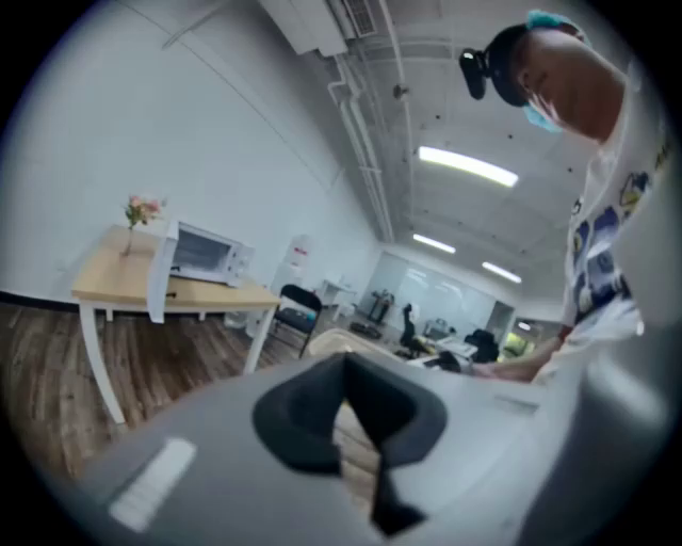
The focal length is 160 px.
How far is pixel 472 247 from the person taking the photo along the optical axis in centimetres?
427.8

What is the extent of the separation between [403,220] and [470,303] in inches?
131.53

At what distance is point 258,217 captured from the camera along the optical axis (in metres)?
1.591

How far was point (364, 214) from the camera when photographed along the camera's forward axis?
3.793 m

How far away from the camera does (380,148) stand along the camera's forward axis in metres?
2.247

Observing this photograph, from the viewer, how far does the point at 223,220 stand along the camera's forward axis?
1268mm

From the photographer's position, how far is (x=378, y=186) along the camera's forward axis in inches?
103.07

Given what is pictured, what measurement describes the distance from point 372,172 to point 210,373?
3240mm

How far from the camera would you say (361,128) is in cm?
154.1

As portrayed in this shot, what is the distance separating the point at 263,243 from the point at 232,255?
113.9 centimetres

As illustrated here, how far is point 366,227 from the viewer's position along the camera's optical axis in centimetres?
411.9

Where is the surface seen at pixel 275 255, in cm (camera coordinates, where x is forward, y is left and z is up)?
(199.4, 87.5, 24.6)

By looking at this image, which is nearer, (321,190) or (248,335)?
(248,335)

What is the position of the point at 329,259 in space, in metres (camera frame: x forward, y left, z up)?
(3.157, 0.255, 0.290)

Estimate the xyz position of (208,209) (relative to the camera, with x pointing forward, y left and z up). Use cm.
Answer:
(111.1, 117.8, 56.9)

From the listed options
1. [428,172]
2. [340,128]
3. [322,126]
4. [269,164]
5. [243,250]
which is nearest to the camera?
[243,250]

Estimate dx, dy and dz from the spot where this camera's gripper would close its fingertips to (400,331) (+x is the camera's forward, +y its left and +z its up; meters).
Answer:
(4.313, -1.677, -1.618)

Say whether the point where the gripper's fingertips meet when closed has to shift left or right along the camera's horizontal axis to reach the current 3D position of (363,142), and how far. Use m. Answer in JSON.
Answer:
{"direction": "right", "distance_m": 0.290}

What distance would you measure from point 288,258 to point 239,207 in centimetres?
92.0

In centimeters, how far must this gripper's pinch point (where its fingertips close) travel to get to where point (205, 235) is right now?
81.6

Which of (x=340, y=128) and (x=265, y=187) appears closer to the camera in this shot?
(x=265, y=187)

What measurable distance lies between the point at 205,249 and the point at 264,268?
132.6cm

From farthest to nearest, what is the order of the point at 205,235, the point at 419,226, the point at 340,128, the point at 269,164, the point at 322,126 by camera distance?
1. the point at 419,226
2. the point at 340,128
3. the point at 322,126
4. the point at 269,164
5. the point at 205,235

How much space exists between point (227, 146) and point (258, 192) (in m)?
0.550

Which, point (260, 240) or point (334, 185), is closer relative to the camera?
point (260, 240)

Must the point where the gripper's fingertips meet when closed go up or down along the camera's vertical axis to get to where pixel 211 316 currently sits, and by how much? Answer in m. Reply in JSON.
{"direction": "down", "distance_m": 0.403}

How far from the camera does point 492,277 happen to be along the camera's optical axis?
12.948ft
